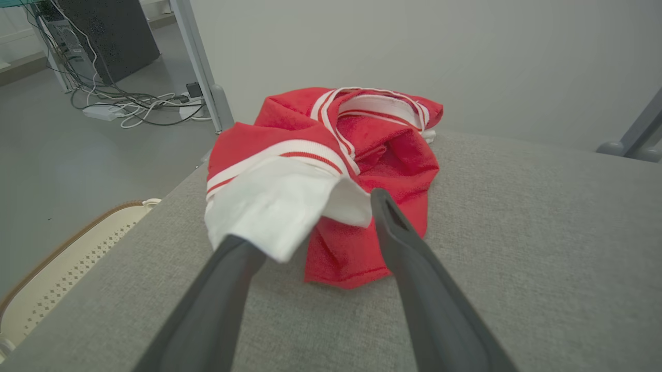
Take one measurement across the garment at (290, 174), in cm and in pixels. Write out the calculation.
Actual size ≈ 16.8 cm
Edges: (209, 160), (427, 200)
Size in pixels = √((427 - 209)² + (200 - 160)²) = 222 px
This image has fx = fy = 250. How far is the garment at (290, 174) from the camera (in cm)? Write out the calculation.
Distance = focal length × actual size / size in pixels = 250 × 16.8 / 222 = 18.9 cm
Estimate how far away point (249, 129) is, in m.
0.18
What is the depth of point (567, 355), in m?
0.12
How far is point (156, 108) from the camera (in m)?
1.20
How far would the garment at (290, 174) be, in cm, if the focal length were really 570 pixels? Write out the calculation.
Distance = focal length × actual size / size in pixels = 570 × 16.8 / 222 = 43.1 cm
